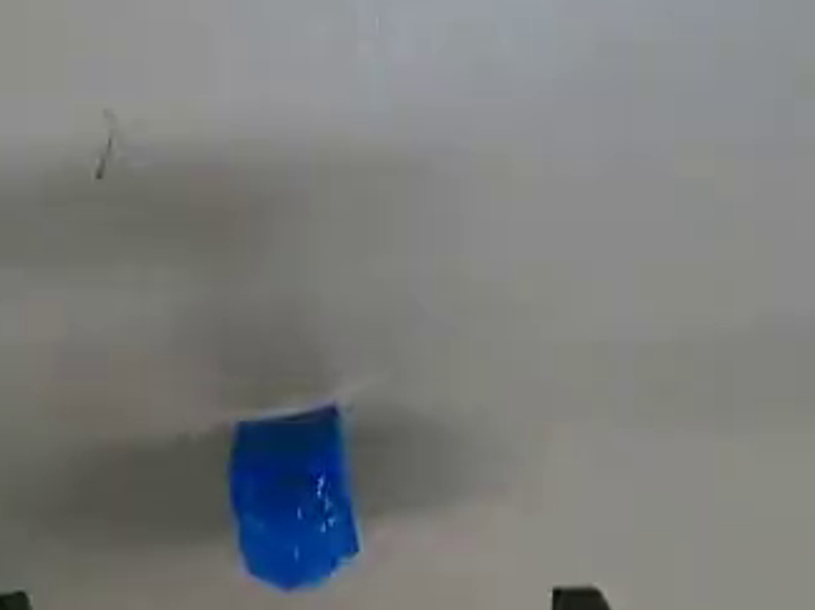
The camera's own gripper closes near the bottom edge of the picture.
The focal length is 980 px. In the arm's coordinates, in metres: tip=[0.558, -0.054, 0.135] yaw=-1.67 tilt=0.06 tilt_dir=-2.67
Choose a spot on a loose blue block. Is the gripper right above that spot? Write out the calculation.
Loose blue block: pixel (291, 497)
Going straight down, the gripper lands at: (310, 373)
Gap right in the image ≈ -0.004 m
Gap up in the image ≈ -0.020 m
Image right, in the arm's axes = (cos(yaw), sin(yaw)) = (cos(-1.67), sin(-1.67)) = (-0.099, -0.995)
Image up, in the arm's axes = (-sin(yaw), cos(yaw)) = (0.995, -0.099)
Move = gap right × image right + gap up × image up = -0.004 × (-0.099, -0.995) + (-0.020) × (0.995, -0.099) = (-0.020, 0.006) m
New position = tip + move = (0.558, -0.054) + (-0.020, 0.006) = (0.538, -0.048) m
Length of the move = √((-0.020)² + 0.006²) = 0.021 m
Lined up (within 0.02 m)? 0.021 ≥ 0.02, so no
